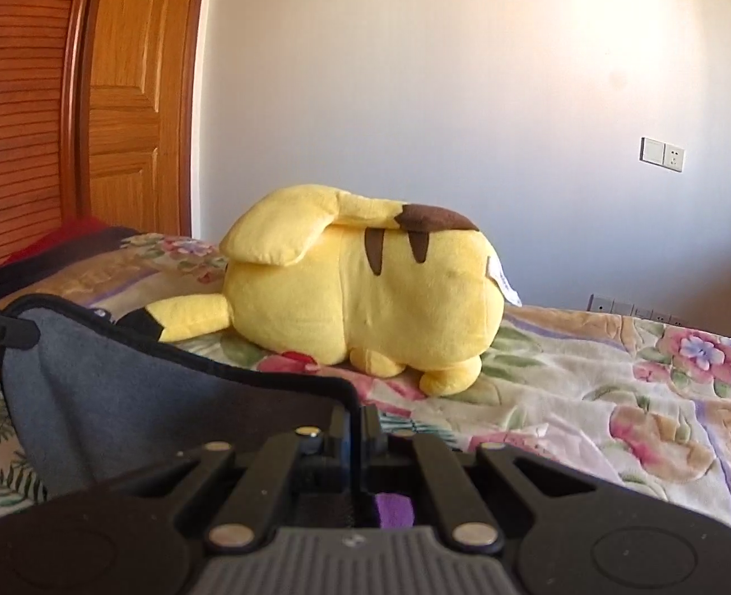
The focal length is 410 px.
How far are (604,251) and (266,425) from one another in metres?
1.41

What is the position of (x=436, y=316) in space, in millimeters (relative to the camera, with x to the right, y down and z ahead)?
(79, 21, 459)

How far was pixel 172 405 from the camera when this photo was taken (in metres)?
0.17

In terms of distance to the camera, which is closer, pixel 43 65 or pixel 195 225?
pixel 43 65

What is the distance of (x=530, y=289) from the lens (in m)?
1.39

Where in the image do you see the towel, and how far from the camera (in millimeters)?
[130,397], 171 millimeters

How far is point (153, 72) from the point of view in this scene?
134.5 cm

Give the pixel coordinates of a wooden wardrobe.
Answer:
(18, 117)

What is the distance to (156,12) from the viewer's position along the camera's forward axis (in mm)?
1234

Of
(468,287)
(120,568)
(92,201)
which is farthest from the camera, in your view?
(92,201)

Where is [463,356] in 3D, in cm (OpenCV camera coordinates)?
(11.4, 6.7, 47.0)

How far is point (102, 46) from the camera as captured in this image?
3.497 feet

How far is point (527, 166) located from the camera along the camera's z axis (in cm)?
127.0

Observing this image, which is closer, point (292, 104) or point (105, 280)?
point (105, 280)

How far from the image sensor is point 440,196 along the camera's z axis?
4.638 ft

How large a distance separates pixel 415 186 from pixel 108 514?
1.46 metres

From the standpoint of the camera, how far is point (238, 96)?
61.24 inches

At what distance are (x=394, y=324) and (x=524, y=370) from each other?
0.20m

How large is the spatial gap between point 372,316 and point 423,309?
2.47 inches
